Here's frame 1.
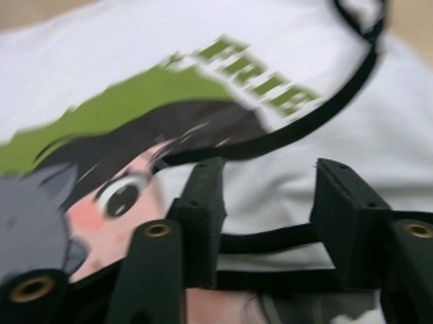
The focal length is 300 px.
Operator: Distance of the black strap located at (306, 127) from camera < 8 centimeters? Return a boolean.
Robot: False
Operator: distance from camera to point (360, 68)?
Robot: 17.2 centimeters.
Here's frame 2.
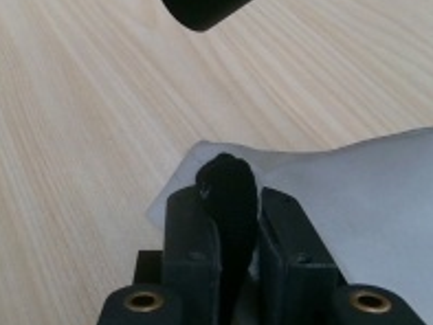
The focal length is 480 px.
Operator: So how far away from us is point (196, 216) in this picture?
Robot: 9.1 centimeters.
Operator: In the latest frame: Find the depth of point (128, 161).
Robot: 20.8 centimeters.
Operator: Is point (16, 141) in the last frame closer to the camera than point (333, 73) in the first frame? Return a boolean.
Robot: False
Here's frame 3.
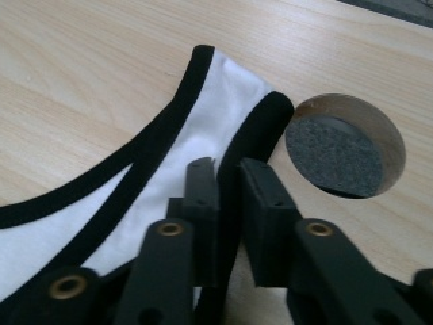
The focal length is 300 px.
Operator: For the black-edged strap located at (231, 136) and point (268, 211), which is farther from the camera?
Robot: The black-edged strap located at (231, 136).
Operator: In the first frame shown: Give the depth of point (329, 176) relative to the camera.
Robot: 8.4 centimeters.
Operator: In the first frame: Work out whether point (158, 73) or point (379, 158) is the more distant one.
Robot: Point (158, 73).
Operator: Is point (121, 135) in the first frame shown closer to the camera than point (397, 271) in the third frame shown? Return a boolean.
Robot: False
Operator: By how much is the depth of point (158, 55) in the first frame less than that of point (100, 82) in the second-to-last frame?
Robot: 5.2 centimeters.
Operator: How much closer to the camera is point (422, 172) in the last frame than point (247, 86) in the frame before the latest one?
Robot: 11.8 centimeters.
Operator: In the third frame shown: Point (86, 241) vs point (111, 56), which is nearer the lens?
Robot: Point (86, 241).
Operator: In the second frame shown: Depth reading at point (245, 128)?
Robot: 22.7 centimeters.
